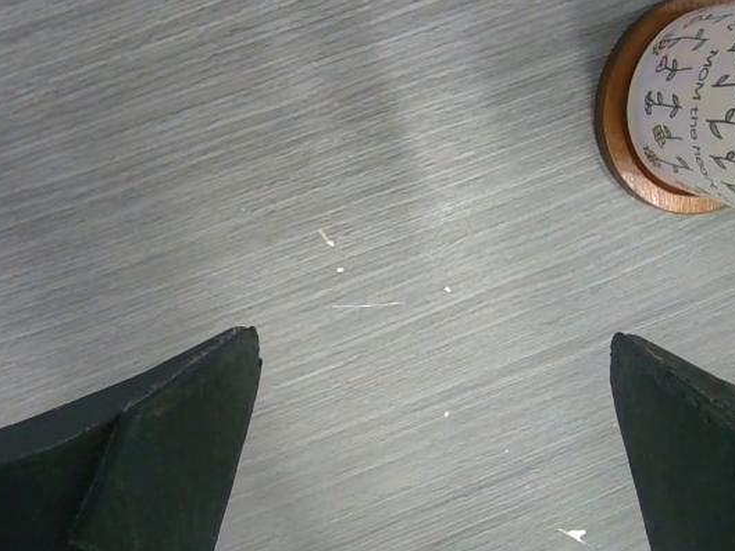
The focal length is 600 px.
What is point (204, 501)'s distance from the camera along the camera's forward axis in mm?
121

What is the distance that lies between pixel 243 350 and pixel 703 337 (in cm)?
29.3

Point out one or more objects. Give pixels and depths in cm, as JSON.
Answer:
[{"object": "white patterned mug", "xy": [716, 85], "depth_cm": 20.3}]

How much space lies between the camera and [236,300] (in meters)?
0.304

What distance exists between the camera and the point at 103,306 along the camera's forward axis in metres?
0.301

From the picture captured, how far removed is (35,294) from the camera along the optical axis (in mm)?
297

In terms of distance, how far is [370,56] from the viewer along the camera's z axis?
0.895 ft

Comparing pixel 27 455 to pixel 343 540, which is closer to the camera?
pixel 27 455

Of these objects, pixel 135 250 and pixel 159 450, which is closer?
pixel 159 450

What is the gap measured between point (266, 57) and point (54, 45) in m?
0.085

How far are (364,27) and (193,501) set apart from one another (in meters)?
0.219

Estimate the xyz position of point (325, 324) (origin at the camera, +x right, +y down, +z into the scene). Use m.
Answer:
(-0.020, 0.025, 0.311)

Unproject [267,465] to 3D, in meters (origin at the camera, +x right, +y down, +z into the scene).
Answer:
(-0.053, 0.103, 0.334)

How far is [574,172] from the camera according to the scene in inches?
11.62

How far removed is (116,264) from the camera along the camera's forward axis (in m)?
0.295

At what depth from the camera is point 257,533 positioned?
348 millimetres

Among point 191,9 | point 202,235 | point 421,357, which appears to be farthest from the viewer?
point 421,357

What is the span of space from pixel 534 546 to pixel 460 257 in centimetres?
19.8
